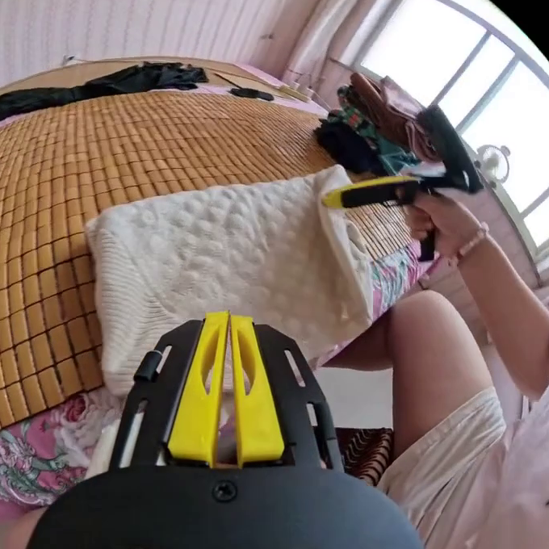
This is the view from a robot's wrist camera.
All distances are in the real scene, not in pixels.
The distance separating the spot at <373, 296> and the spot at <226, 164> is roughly 510mm.
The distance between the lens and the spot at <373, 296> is 545mm.
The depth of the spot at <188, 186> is 468mm.
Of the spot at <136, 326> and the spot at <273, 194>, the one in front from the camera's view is the spot at <136, 326>.
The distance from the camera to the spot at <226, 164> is 581mm.
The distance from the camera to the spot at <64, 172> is 342mm.
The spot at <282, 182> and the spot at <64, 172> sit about 493mm from each other.
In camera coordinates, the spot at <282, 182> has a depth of 488mm.
